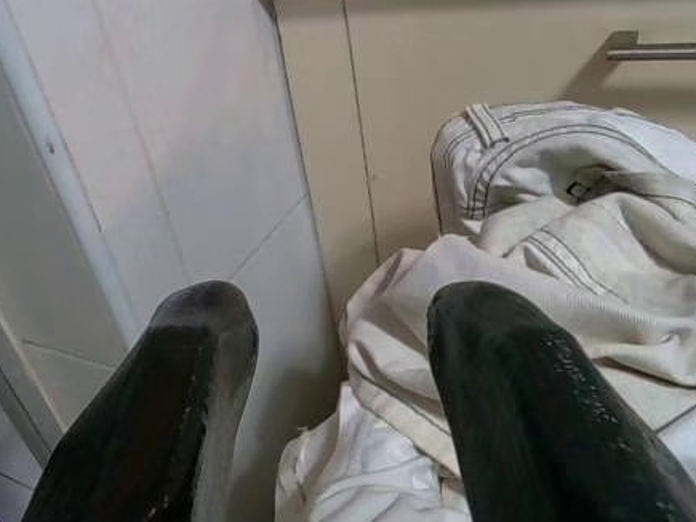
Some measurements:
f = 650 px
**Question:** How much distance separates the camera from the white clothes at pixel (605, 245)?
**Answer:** Estimated at 31.0 cm.

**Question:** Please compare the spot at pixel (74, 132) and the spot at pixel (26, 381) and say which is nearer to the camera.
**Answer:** The spot at pixel (74, 132), by the look of it.

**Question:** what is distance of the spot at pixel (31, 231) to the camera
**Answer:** 38.4 cm.

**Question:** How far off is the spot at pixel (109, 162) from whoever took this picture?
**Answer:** The spot at pixel (109, 162) sits about 37.8 cm away.

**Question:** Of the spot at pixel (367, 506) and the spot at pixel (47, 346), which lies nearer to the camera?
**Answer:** The spot at pixel (367, 506) is closer to the camera.

